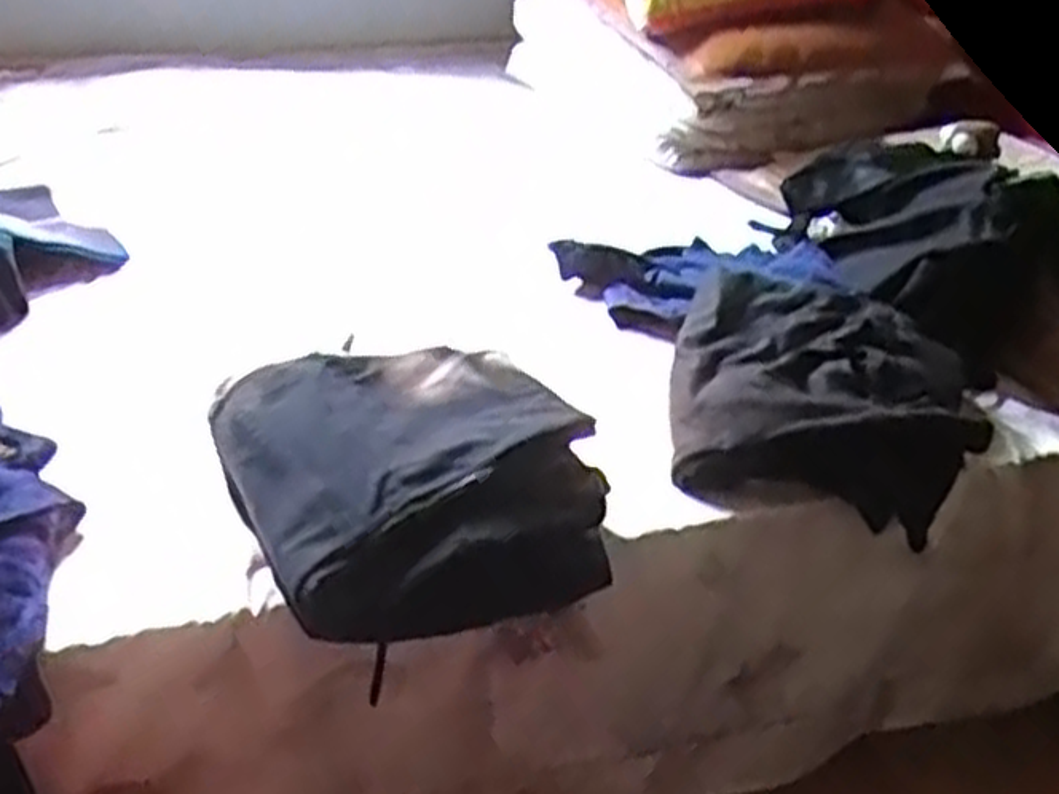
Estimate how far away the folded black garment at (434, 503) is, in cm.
75.6
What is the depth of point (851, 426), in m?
0.88
